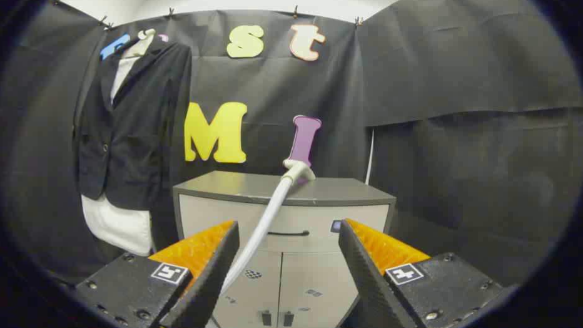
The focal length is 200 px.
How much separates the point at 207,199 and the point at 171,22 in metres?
1.240

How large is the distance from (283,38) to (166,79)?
2.336 feet

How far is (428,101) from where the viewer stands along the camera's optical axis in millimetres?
558

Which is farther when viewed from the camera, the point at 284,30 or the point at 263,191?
the point at 284,30

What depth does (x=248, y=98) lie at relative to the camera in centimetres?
89.4

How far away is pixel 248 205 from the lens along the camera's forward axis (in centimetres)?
42.6

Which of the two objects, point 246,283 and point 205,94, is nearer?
point 246,283

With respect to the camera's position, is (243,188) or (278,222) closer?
(278,222)

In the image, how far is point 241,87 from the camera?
2.888 ft

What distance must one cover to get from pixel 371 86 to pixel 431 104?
39.4 centimetres

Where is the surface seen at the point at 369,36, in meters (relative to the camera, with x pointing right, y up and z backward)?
(0.420, 0.764, -0.802)

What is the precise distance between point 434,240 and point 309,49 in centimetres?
115.5

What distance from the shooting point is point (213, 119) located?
0.857 meters

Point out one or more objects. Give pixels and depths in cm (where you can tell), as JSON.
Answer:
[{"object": "black jacket", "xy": [131, 129], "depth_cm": 43.3}, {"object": "cabinet", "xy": [238, 184], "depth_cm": 53.6}, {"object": "thin white cord", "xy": [370, 157]}, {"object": "white shirt", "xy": [117, 224]}, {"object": "dark handle", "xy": [288, 233], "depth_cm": 43.1}]

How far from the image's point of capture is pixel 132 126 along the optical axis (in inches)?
17.09

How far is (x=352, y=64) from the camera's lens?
3.062ft

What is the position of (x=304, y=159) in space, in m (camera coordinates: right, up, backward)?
(0.068, 0.023, -1.017)

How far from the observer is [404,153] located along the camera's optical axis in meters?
0.737
